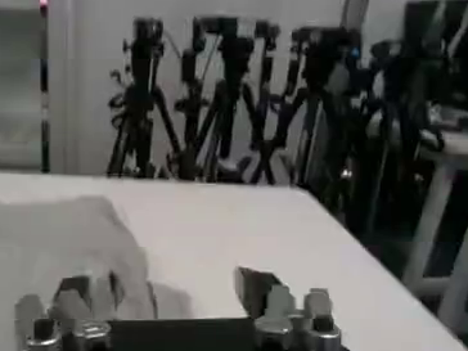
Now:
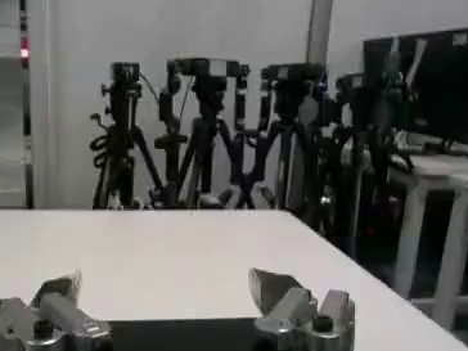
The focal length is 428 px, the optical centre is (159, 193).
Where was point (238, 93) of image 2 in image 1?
[266, 55]
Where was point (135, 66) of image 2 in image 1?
[159, 24]
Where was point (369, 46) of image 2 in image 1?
[412, 10]
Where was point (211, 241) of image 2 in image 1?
[223, 219]
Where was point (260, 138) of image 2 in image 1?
[284, 103]
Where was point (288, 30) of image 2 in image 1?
out of view
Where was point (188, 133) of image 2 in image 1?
[210, 96]
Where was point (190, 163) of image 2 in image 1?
[210, 128]
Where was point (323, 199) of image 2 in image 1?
[344, 173]
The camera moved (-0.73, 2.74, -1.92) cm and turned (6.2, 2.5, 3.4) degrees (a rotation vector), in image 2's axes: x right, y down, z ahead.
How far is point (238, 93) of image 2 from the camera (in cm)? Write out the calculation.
Same point in image 1: (266, 55)
Lens distortion: small
With the camera's turn undone = (266, 55) rotated by (-6.2, -2.5, -3.4) degrees = (237, 100)
Parallax in y = 100 - 93 = 7 px, too small to triangulate
Depth by eye ≈ 138.5 cm
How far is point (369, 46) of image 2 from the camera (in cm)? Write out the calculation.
Same point in image 1: (412, 10)
Lens distortion: small
With the camera's turn undone = (412, 10) rotated by (-6.2, -2.5, -3.4) degrees = (369, 53)
Parallax in y = 53 - 46 = 7 px, too small to triangulate
Depth by eye ≈ 174.8 cm
